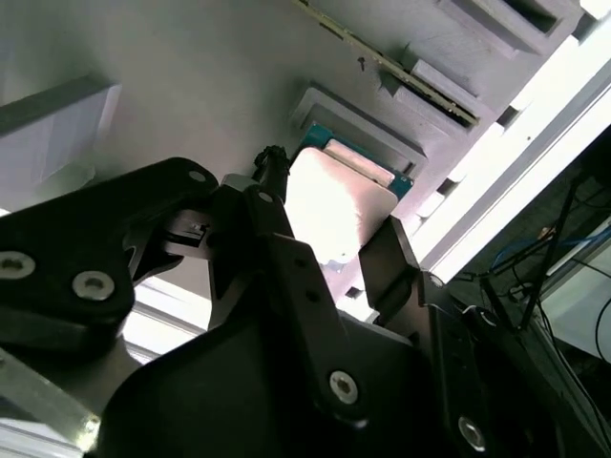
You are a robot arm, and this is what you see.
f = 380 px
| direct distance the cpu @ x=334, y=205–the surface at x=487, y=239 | 97 millimeters |
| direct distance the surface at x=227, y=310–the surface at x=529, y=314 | 1019 millimeters |
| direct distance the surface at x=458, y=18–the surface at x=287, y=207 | 94 millimeters |
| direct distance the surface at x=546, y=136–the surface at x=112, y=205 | 176 millimeters |
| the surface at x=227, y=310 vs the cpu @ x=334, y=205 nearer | The surface at x=227, y=310 |
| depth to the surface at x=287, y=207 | 149 millimeters |
